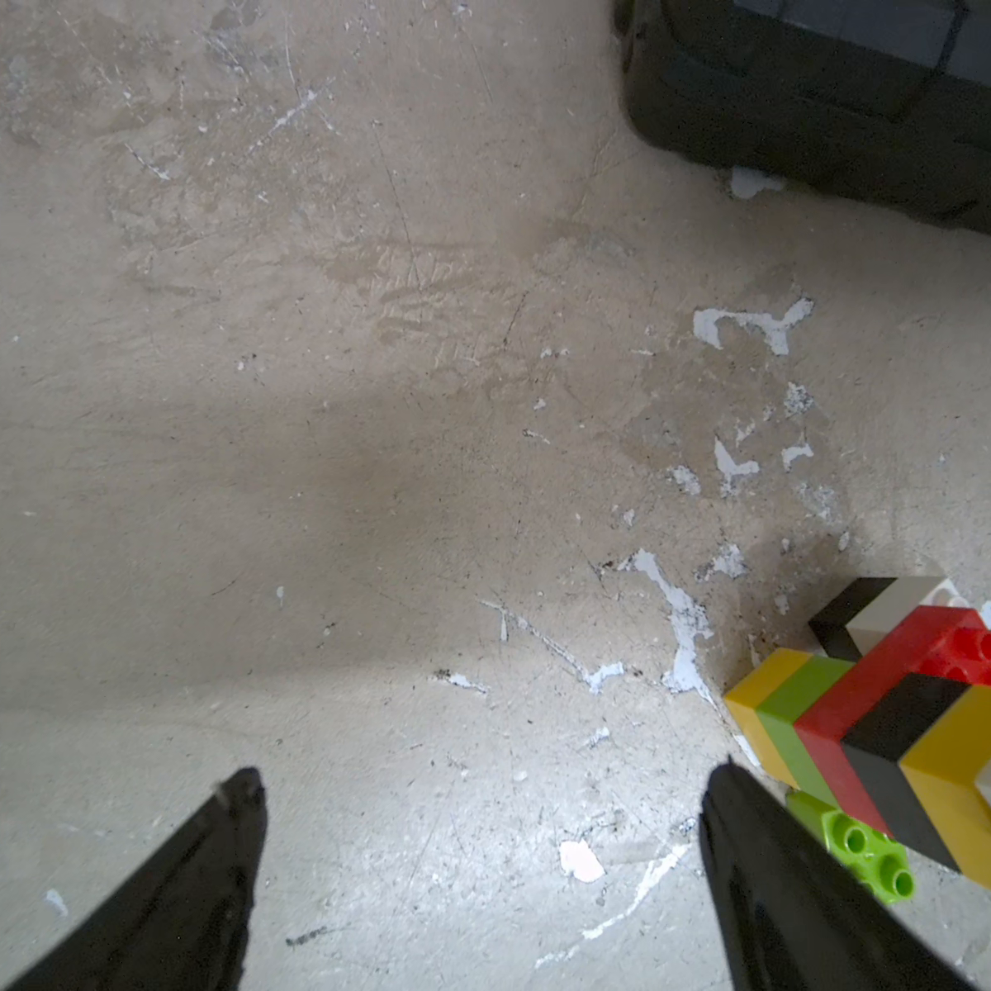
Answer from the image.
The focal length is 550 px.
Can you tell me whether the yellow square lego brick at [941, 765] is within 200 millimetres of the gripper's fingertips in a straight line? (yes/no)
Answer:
Yes.
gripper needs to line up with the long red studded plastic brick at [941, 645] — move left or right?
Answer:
Right.
